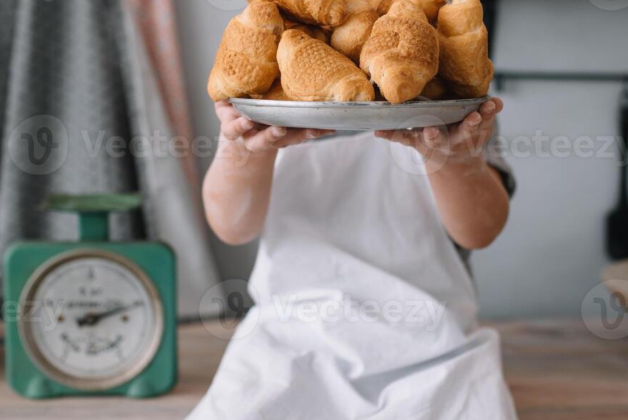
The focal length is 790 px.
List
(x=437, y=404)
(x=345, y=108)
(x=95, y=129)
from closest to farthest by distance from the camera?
(x=345, y=108) < (x=437, y=404) < (x=95, y=129)

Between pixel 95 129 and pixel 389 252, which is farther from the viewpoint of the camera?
pixel 95 129

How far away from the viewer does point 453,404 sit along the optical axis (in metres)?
0.88

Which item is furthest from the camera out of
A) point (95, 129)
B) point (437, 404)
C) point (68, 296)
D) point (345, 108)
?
point (95, 129)

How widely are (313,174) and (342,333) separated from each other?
0.68 feet

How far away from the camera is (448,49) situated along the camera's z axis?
673 mm

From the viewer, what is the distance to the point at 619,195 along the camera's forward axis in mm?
1476

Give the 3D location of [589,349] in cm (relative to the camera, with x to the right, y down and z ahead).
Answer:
(44, 22, 130)

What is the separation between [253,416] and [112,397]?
1.00ft

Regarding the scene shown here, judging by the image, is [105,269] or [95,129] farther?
[95,129]

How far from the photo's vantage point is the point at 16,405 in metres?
1.03

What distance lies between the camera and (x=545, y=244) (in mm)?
1484

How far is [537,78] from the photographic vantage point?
141 cm

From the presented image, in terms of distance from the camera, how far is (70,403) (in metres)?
1.05

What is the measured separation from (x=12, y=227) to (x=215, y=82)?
0.71 metres

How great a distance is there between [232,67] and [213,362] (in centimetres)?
63

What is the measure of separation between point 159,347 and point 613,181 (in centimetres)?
89

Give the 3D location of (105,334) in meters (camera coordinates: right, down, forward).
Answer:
(-0.28, 0.17, 1.06)

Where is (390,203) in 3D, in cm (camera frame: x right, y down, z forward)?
(10, -1, 101)

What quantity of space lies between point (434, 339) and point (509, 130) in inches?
23.9

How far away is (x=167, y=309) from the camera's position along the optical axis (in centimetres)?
106

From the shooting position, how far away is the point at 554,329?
1.40m

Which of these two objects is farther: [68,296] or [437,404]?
[68,296]
